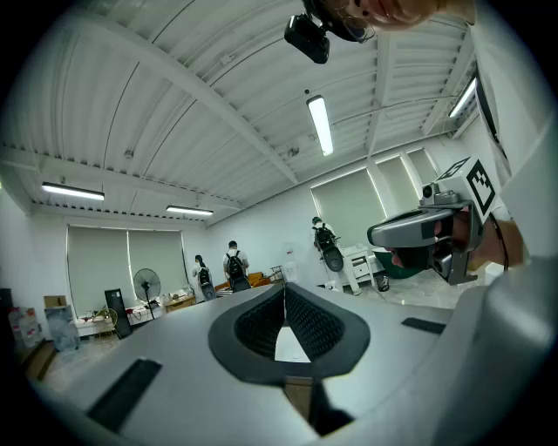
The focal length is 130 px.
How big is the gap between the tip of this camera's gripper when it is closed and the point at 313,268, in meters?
3.344

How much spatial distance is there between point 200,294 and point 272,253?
288.4cm

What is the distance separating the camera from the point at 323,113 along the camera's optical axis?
3.987ft

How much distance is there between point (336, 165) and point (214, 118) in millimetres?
2609

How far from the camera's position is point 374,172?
8.988 feet

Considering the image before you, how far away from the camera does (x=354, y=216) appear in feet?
9.665

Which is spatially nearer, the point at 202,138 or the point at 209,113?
the point at 209,113

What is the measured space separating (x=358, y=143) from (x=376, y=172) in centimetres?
91.9

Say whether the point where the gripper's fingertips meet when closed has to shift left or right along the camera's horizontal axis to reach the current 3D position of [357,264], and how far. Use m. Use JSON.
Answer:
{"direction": "right", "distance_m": 1.506}

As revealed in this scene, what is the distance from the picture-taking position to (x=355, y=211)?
2945 mm

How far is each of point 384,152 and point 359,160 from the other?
721mm

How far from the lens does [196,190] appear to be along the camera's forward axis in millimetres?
2575

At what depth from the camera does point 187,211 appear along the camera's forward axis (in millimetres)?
2569

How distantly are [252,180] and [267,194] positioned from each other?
0.723 meters

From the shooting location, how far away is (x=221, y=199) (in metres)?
3.281

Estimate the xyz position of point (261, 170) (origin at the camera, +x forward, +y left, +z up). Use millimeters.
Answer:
(2597, 397, 1050)

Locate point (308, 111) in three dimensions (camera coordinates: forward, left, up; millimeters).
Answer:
(1434, -360, 1473)

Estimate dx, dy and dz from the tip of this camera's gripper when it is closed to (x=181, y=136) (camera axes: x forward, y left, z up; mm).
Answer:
(1157, 1281, 1140)

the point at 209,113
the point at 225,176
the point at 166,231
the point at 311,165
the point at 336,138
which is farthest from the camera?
the point at 166,231

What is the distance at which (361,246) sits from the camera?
254.6 centimetres

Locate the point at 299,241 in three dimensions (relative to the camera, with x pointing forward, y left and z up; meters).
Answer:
(3.332, -0.471, -0.539)

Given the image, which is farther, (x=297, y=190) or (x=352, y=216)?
(x=297, y=190)

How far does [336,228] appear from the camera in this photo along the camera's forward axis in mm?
3077

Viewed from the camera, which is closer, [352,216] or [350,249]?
[350,249]

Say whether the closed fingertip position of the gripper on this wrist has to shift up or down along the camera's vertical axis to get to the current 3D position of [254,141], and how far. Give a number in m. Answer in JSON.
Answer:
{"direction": "up", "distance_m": 1.112}

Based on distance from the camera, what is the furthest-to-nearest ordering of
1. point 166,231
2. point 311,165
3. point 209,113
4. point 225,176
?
1. point 166,231
2. point 311,165
3. point 225,176
4. point 209,113

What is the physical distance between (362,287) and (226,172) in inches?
138.62
